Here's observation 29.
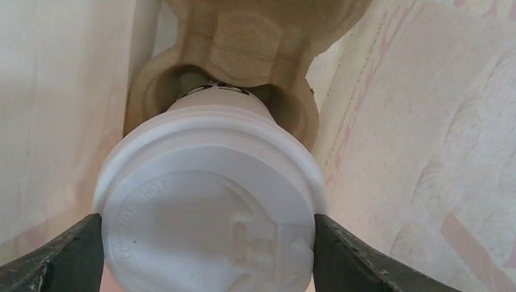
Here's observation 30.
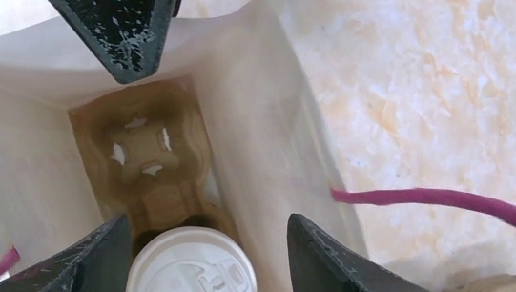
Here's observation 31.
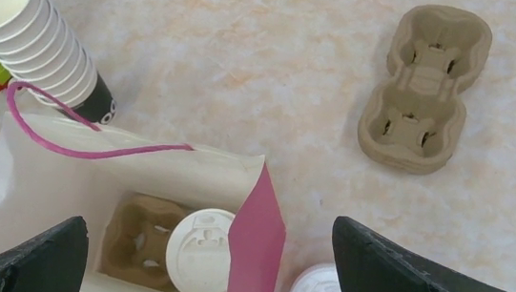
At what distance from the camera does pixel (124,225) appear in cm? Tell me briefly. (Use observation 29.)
The camera is 12.8 cm from pixel (124,225).
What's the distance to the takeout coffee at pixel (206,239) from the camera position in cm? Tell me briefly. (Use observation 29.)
13.0 cm from the camera.
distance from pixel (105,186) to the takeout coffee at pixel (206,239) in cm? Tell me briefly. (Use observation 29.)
My estimate is 3.7 cm.
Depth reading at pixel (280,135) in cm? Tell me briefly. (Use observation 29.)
Somewhere near 12.9 cm.
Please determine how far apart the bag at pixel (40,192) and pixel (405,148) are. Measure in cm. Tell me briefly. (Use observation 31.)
I'd say 38.0 cm.
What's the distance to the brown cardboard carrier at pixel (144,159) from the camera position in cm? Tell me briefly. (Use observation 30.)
The camera is 37.7 cm from the brown cardboard carrier at pixel (144,159).
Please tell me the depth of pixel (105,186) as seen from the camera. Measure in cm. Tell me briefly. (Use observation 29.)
I'd estimate 12.8 cm.
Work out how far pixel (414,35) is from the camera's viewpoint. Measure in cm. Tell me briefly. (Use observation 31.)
Pixel (414,35) sits about 54.9 cm away.
